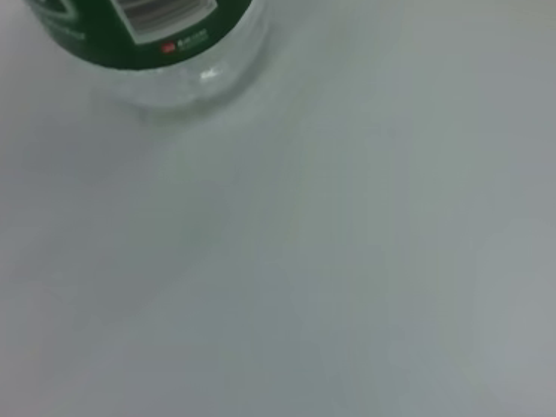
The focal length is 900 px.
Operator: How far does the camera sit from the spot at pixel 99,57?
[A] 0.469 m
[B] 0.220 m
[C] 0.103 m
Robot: B
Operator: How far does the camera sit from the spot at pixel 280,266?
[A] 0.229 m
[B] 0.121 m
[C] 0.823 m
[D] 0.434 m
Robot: A
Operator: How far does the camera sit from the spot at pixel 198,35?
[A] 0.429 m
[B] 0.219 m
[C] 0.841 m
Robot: B
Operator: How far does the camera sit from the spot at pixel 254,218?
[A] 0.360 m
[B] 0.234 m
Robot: B
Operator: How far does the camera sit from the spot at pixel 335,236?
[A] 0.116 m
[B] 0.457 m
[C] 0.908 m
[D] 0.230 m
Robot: D
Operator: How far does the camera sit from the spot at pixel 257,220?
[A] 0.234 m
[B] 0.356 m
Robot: A
